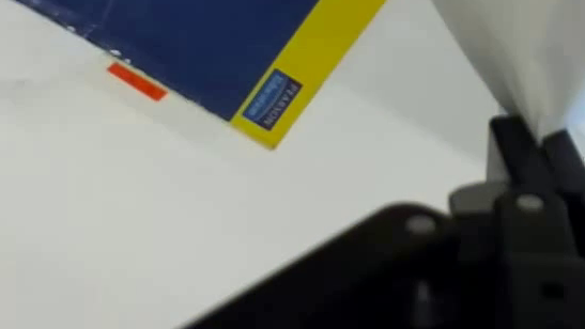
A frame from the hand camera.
how far between the spot at x=184, y=187 and the spot at x=65, y=253
(in centimeters) Answer: Close to 6.6 centimetres.
I want to know how far the spot at x=187, y=34 is from the camera. (in centimeters) Answer: Around 31.4 centimetres.
Need the closer of the spot at x=227, y=72 and the spot at x=518, y=324 to the camera. Answer: Should be the spot at x=518, y=324.
How far is the spot at x=40, y=43 from me, looking through this camera, in centimeters? Answer: Somewhere near 30.6 centimetres.
Estimate the camera's range to the spot at x=65, y=253. (in centimeters) Answer: Close to 40.5 centimetres.
